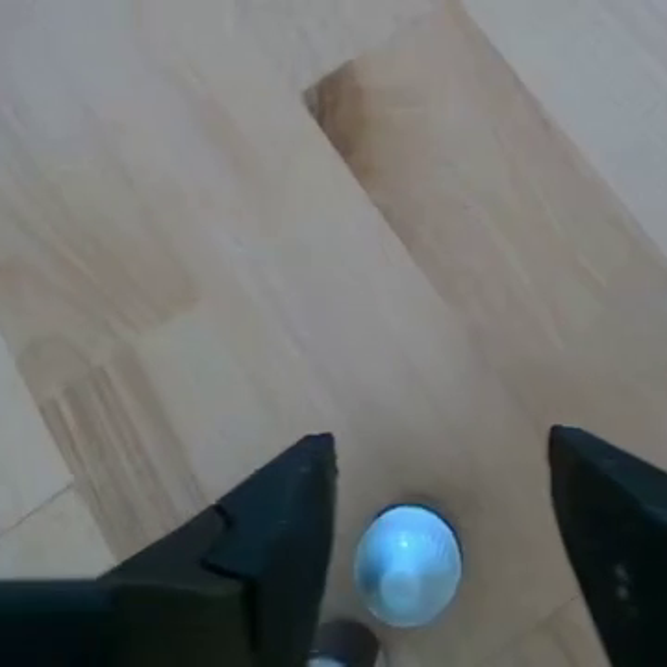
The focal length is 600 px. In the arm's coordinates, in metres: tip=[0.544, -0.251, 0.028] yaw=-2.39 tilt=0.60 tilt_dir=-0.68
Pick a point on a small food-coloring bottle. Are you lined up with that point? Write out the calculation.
Small food-coloring bottle: at (406, 560)
Going straight down, the gripper lands at: (439, 452)
Error right in the image ≈ -0.006 m
Error up in the image ≈ -0.018 m
Image right, in the arm's axes = (cos(yaw), sin(yaw)) = (cos(-2.39), sin(-2.39)) = (-0.731, -0.683)
Image up, in the arm's axes = (-sin(yaw), cos(yaw)) = (0.683, -0.731)
Move = error right * image right + error up * image up = -0.006 * (-0.731, -0.683) + (-0.018) * (0.683, -0.731) = (-0.008, 0.017) m
Goal = tip + move = (0.544, -0.251) + (-0.008, 0.017) = (0.536, -0.234) m
Distance to move = sqrt((-0.008)^2 + 0.017^2) = 0.019 m
Lined up (within 0.02 m)? 0.019 < 0.02, so yes
